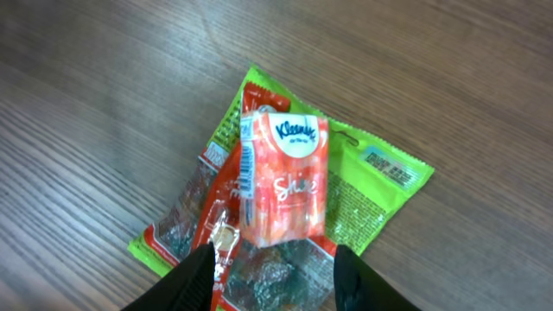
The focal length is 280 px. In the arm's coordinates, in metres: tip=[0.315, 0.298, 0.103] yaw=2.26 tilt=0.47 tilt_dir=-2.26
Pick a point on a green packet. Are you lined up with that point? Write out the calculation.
Green packet: at (377, 176)
Going straight down, the gripper lands at: (284, 221)
Gap right in the picture ~ 0.061 m
Gap up in the picture ~ 0.024 m
Picture right, in the arm's axes = (cos(yaw), sin(yaw)) = (cos(2.26), sin(2.26)) = (-0.636, 0.772)
Picture up, in the arm's axes = (-sin(yaw), cos(yaw)) = (-0.772, -0.636)
Move = gap right * picture right + gap up * picture up = 0.061 * (-0.636, 0.772) + 0.024 * (-0.772, -0.636) = (-0.057, 0.032) m
Target = tip + move = (0.315, 0.298) + (-0.057, 0.032) = (0.258, 0.330) m
Distance to move = sqrt((-0.057)**2 + 0.032**2) = 0.065 m
Lined up (within 0.02 m)? 0.065 >= 0.02, so no
